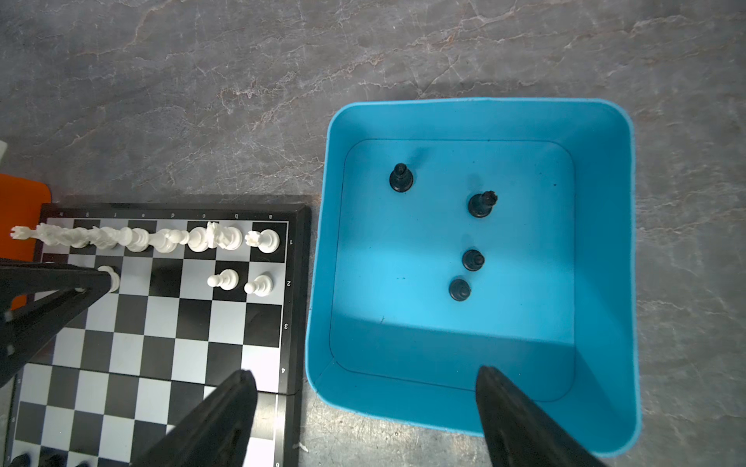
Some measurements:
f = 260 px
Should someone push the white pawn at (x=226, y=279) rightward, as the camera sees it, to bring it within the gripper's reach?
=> yes
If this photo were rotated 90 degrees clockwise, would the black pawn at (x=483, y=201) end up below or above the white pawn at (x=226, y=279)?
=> below
